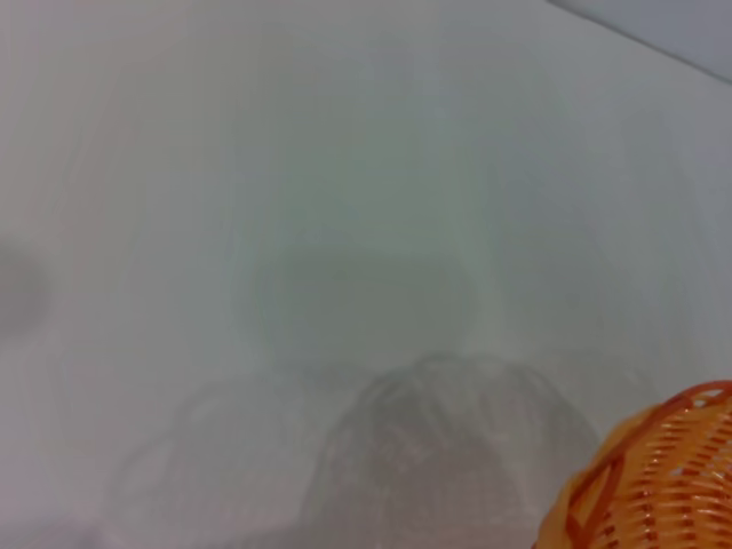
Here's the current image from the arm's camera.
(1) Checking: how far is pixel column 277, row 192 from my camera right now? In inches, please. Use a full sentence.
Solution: Measured from the camera, pixel column 277, row 192 is 11 inches away.
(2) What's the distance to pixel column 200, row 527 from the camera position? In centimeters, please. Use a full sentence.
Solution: The distance between the lens and pixel column 200, row 527 is 21 centimeters.
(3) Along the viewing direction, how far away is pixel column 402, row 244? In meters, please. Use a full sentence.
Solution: Pixel column 402, row 244 sits 0.31 meters from the camera.
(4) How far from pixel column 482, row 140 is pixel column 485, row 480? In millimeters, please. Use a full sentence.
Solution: The Euclidean distance from pixel column 485, row 480 to pixel column 482, row 140 measures 177 millimeters.
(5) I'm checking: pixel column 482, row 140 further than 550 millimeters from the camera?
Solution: no
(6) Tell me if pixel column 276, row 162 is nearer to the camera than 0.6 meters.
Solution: yes
